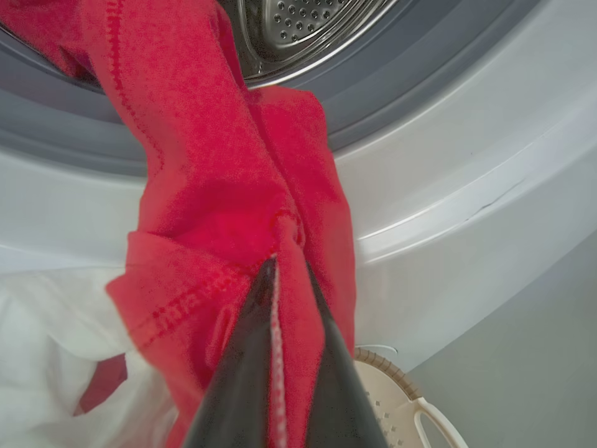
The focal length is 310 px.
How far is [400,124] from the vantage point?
143mm

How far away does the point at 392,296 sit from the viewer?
22.6cm

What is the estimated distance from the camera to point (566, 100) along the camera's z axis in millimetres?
137

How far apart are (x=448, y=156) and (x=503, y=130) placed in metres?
0.027

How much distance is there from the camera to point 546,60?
0.418 ft

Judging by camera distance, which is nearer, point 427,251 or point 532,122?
point 532,122

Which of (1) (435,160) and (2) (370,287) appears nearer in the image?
(1) (435,160)

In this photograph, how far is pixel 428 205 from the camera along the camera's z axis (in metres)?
0.173

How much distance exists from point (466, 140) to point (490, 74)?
0.031m

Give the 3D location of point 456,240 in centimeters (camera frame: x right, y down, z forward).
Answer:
(9.4, 1.0, 18.6)

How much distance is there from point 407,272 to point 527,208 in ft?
0.250

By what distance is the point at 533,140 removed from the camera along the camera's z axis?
0.488 ft

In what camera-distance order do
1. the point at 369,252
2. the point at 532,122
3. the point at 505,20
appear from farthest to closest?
the point at 369,252 → the point at 532,122 → the point at 505,20

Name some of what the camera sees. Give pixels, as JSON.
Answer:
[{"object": "red fabric", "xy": [223, 186]}]

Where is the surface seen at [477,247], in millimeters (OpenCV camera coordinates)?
(112, 15, 196)

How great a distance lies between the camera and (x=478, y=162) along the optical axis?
158mm

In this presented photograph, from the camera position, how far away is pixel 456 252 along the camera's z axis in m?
0.196

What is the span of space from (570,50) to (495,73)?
0.102 ft
